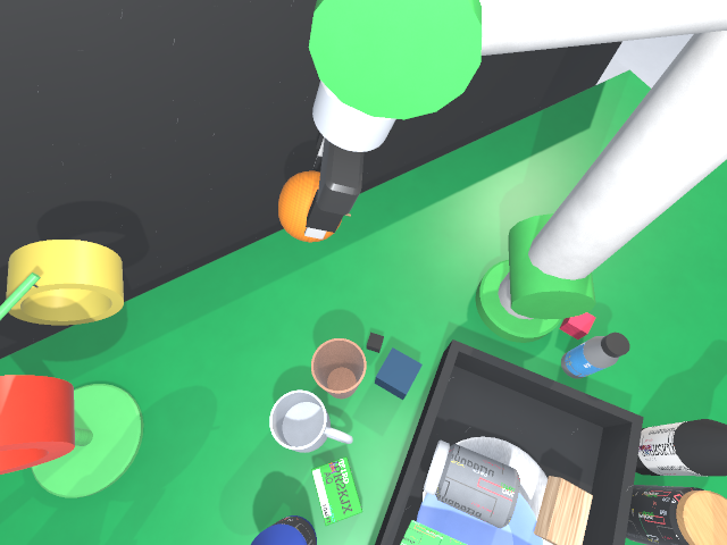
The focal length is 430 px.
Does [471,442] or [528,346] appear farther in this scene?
[528,346]

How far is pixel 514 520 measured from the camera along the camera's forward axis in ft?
1.754

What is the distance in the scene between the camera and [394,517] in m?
0.509

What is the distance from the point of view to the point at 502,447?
597 mm

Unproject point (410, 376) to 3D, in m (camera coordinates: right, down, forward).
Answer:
(0.066, 0.145, 0.605)

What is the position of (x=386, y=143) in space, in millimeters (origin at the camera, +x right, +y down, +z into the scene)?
(43, -239, 803)

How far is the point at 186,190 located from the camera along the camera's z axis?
643 millimetres

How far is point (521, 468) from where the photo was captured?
588 millimetres

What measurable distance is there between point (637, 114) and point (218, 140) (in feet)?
1.613

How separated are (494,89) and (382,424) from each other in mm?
651

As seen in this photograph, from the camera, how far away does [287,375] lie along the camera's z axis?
0.652m

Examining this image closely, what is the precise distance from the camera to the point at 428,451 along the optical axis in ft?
1.990

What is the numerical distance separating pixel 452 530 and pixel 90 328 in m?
0.606

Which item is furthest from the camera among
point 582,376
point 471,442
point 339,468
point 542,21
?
point 582,376

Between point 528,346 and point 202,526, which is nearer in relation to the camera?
point 202,526

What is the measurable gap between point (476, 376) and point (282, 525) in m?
0.337

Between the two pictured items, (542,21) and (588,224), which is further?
(588,224)

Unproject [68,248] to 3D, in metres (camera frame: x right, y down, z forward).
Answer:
(-0.283, -0.023, 0.415)

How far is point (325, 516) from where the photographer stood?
53.9cm

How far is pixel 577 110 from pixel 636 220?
590 mm

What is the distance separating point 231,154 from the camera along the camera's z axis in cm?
63.1

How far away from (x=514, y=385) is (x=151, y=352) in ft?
1.788

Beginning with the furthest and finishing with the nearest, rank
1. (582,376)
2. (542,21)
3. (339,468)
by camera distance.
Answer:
(582,376) > (339,468) > (542,21)
